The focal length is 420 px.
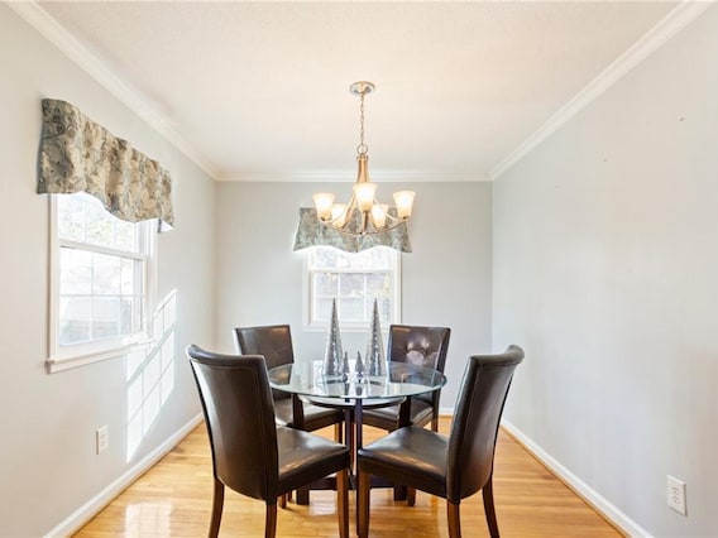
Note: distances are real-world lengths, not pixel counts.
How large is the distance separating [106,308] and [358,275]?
2350mm

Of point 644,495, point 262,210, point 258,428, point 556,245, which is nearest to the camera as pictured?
point 258,428

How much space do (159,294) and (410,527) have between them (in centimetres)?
218

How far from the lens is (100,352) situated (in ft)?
7.23

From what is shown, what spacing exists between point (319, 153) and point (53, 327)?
236 cm

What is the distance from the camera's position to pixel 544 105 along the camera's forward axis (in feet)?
8.80

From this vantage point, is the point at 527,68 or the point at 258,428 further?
the point at 527,68

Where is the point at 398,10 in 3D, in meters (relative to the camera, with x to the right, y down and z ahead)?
(0.16, -1.07, 1.73)

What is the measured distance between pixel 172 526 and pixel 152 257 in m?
1.64

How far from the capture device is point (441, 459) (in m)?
1.89

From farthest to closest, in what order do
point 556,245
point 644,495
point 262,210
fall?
point 262,210 > point 556,245 > point 644,495

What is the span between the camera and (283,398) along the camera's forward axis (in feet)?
9.54

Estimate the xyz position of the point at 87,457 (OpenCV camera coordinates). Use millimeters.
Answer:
(-1412, 983, 2116)

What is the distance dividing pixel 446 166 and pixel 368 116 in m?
1.39

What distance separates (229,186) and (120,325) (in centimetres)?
205

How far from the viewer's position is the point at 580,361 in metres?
2.59

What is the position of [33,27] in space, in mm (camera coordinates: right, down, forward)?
(-1409, -1047, 1750)

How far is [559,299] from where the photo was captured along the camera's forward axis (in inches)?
113

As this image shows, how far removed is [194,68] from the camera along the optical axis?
7.12 feet

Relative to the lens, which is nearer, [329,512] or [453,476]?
[453,476]

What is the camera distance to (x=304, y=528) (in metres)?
2.13

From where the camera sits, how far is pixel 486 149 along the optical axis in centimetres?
351

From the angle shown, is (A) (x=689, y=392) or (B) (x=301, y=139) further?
(B) (x=301, y=139)
